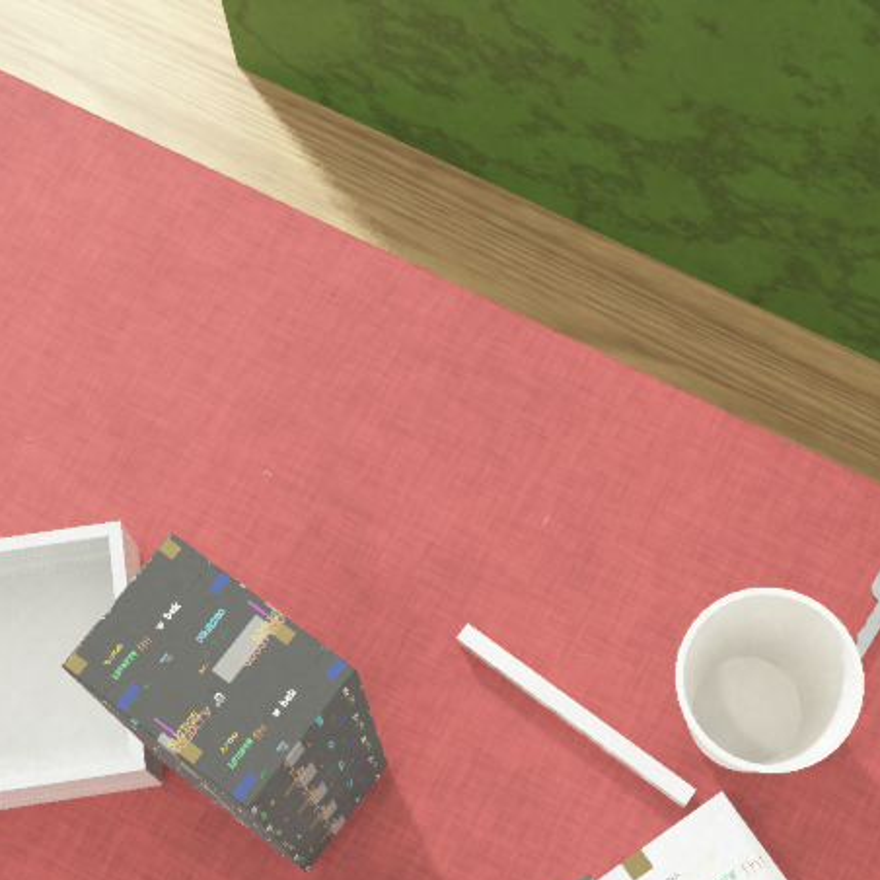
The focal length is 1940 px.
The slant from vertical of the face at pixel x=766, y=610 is 9°.
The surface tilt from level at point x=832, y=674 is 81°.
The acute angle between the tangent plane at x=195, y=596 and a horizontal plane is 0°.
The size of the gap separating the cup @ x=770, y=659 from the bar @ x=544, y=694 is 16 mm.
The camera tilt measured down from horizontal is 72°.
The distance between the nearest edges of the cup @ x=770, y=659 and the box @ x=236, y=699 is 128 mm.
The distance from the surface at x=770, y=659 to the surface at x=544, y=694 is 106 mm.
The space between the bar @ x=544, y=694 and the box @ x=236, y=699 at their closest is 65 mm.
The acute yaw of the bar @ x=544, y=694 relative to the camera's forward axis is 49°.
